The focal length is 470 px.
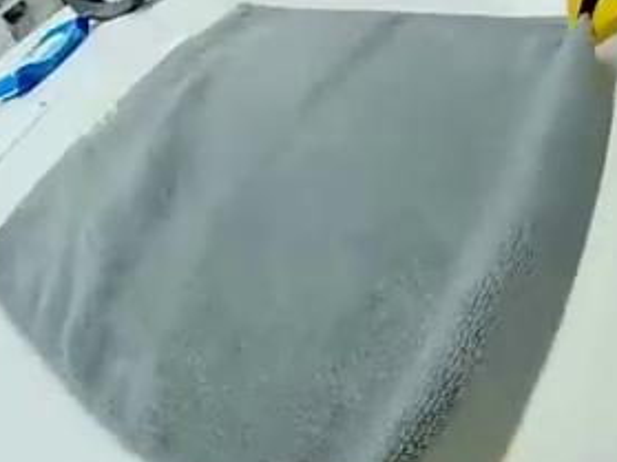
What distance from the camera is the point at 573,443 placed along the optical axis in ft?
0.413

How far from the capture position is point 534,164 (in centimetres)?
20.0

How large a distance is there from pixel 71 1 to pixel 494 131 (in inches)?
28.33

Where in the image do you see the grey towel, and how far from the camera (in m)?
[301,233], 0.217 m

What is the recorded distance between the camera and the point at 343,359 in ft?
0.552

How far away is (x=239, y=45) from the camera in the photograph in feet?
1.263

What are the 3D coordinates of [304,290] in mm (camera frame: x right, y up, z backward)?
(-2, -25, -195)

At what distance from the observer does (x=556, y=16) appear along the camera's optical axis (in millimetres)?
309

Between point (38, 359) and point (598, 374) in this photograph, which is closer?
point (598, 374)

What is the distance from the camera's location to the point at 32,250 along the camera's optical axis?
0.282 meters

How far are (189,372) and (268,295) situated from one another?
0.047 meters

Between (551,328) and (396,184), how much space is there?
3.95 inches

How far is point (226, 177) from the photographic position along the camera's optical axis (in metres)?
0.261

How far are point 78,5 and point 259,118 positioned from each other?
22.96 inches

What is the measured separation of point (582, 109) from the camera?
8.77 inches

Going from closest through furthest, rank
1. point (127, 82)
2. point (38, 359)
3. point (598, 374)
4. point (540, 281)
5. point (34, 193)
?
1. point (598, 374)
2. point (540, 281)
3. point (38, 359)
4. point (34, 193)
5. point (127, 82)

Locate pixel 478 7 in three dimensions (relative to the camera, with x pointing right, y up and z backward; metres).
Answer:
(0.133, 0.191, -0.343)

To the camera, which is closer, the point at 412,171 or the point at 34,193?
the point at 412,171
